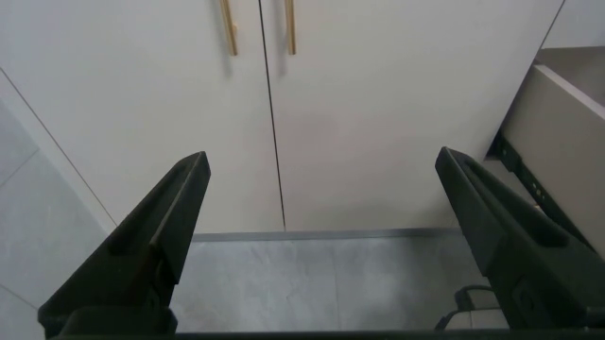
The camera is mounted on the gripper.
What's the z-distance of the floor at <321, 274> from the camera? Answer: Around 74.4 centimeters.
What's the z-distance of the cabinet doors at <277, 103> from the camera? Answer: Around 48.6 centimeters.
What's the z-distance of the spot at <65, 82> from the camera? Answer: Around 45.4 centimeters.
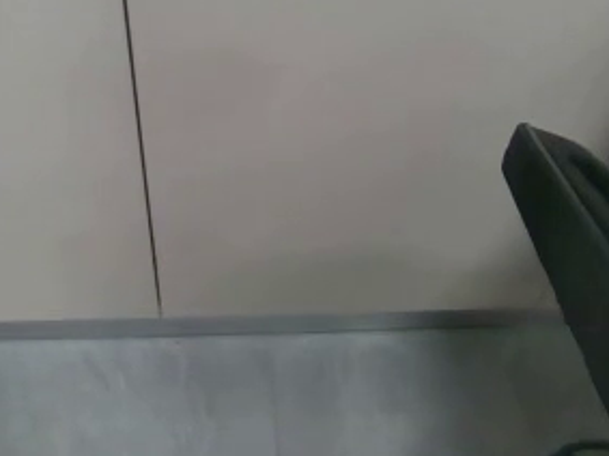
What's the z-distance of the spot at <171, 407> from the camera? Answer: Around 75.5 centimeters.
What's the z-distance of the cabinet doors at <375, 46> from the camera? Answer: Around 51.0 centimeters.
What's the z-distance of the spot at <282, 209> from the camera? Answer: Around 61.9 centimeters.
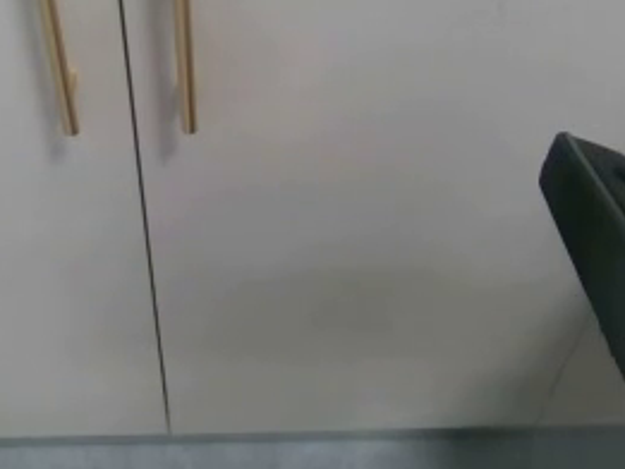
What's the z-distance of the cabinet doors at <132, 120> from the camera? Answer: Around 52.3 centimeters.
What's the z-distance of the spot at <111, 257> from the camera? Answer: Around 61.5 centimeters.
What's the z-distance of the spot at <204, 49> from the camera? Answer: Around 48.8 centimeters.
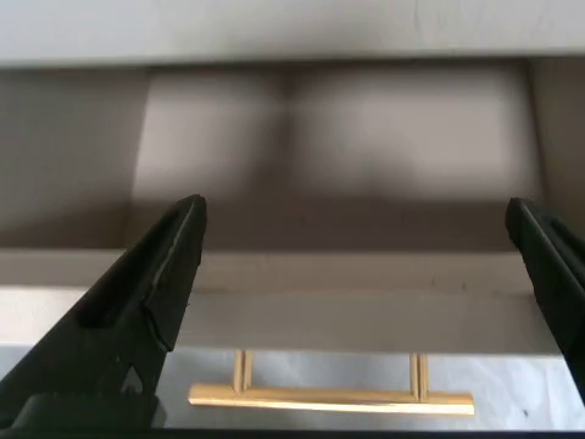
What's the z-distance of the bare drawer at <332, 171> from the camera? Answer: Around 31.4 centimeters.
What's the z-distance of the spot at <511, 416> from the camera? Answer: Around 24.5 centimeters.
What's the z-distance of the spot at <232, 199> from the camera? Answer: Around 32.4 centimeters.
